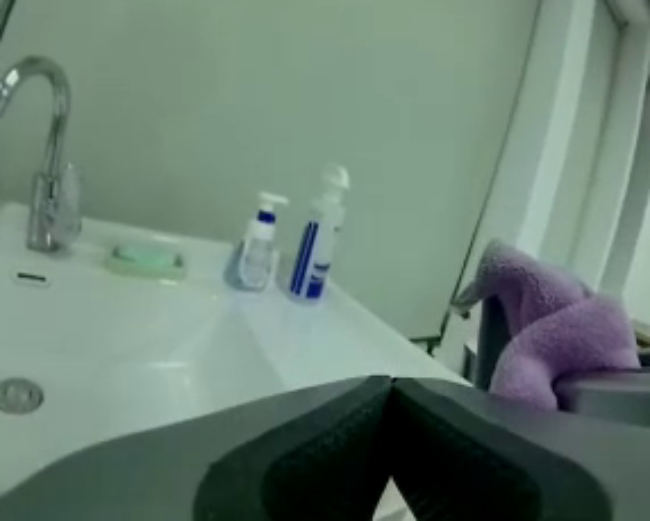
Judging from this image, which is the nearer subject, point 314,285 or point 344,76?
point 314,285

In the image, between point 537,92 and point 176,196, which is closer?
point 176,196

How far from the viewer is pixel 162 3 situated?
57.3cm

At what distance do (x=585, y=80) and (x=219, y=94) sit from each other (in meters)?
1.860

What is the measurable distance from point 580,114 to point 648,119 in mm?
1345

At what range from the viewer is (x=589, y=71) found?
135.8 centimetres

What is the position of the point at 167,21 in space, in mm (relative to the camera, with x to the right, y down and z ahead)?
(-347, -476, 593)

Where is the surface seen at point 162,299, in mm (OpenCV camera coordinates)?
(-237, 59, 495)

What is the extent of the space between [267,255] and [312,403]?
500 millimetres

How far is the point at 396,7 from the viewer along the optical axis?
31.34 inches

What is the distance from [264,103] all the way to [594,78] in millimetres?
1902

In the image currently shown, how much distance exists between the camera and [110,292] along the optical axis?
459 millimetres

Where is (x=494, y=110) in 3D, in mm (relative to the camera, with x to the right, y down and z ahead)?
(639, -569, 1120)

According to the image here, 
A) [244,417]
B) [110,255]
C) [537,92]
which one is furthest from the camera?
[537,92]

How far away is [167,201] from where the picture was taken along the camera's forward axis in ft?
2.432

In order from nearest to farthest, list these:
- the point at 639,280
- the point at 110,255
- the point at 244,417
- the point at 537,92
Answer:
the point at 244,417 < the point at 110,255 < the point at 537,92 < the point at 639,280

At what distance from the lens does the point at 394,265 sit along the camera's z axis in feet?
3.751

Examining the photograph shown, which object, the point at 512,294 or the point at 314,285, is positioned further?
the point at 314,285

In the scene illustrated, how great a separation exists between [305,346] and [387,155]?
70.2cm

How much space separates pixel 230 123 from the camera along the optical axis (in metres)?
0.740

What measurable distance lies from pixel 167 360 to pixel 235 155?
1.556 ft

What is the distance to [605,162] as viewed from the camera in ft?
5.261

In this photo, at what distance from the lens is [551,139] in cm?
107.6
